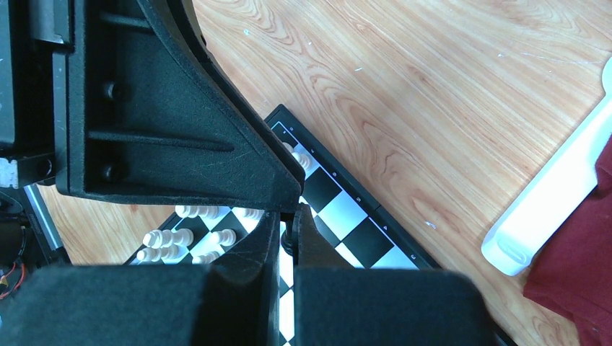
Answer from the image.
Query: How much distance separates the camera from the point at x=90, y=114?
Result: 10.2 centimetres
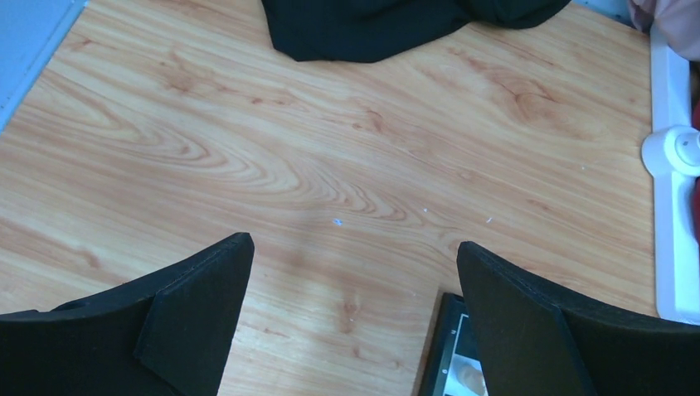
Query: How much distance separates the camera from the point at x=565, y=19?
Result: 41.0 centimetres
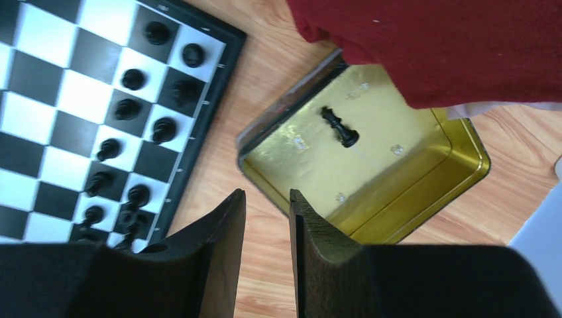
Query: How much distance separates the camera from the point at x=123, y=238?
Result: 25.9 centimetres
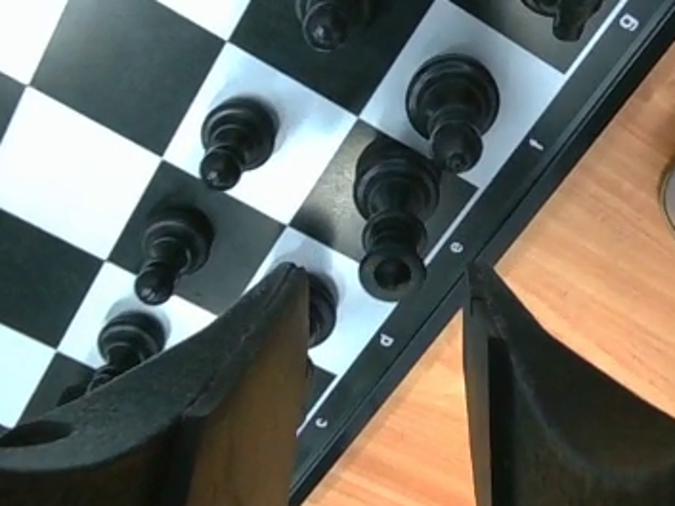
Query: How much distance separates the camera from the point at x=630, y=191?
Result: 19.8 centimetres
